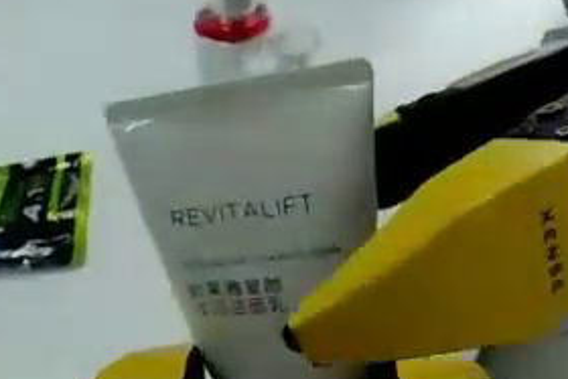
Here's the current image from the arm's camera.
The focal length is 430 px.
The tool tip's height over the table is 9.9 cm.
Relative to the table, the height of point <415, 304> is 16.9 cm.
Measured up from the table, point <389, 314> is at 16.7 cm.
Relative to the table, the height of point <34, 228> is 0.0 cm.
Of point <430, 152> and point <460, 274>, point <460, 274> is higher.
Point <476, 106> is 15.2 cm above the table.
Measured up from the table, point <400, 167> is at 13.5 cm.
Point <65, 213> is 0.0 cm above the table.
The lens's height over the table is 21.9 cm.
